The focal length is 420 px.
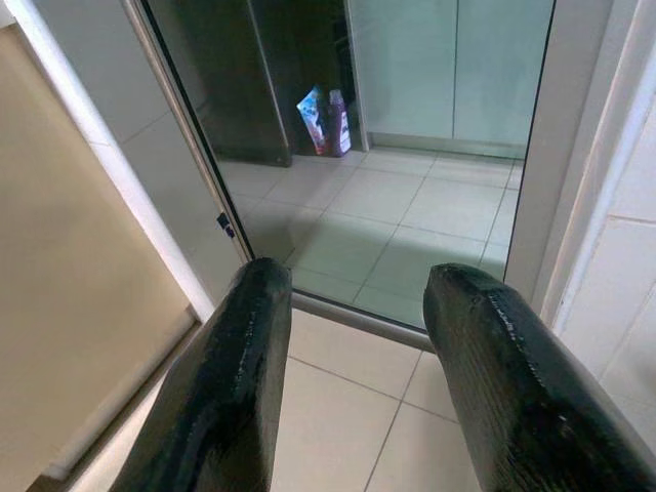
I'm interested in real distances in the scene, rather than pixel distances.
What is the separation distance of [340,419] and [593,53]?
29.65 inches

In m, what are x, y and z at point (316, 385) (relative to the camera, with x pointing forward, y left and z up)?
(0.900, 0.028, -0.316)

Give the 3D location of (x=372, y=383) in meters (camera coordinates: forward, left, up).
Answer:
(0.881, -0.094, -0.305)

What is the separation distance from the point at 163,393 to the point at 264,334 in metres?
0.017

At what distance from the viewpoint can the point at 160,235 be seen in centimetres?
85.4

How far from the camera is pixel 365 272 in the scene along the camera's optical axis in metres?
1.070

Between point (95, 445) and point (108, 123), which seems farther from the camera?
point (95, 445)

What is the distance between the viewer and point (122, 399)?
3.084 feet

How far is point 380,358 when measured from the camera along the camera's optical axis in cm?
91.1

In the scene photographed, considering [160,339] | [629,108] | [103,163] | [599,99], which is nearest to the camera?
[629,108]

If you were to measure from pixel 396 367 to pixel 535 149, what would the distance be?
577 mm

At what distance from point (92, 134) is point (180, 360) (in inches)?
30.99

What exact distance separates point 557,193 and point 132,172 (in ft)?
2.256

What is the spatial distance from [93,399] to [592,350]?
0.925m

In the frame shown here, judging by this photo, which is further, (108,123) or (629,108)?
(108,123)

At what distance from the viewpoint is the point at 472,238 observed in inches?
42.08

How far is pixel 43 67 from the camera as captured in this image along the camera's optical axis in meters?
0.648

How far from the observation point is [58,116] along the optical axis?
0.696m

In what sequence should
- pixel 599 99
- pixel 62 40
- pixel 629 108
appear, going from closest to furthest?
pixel 629 108
pixel 599 99
pixel 62 40

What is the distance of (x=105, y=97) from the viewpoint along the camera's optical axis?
674 millimetres

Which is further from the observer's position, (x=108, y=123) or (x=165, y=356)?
(x=165, y=356)

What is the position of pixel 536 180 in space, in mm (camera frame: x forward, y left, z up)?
(488, -248, 73)

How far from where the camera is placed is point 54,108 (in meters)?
0.688
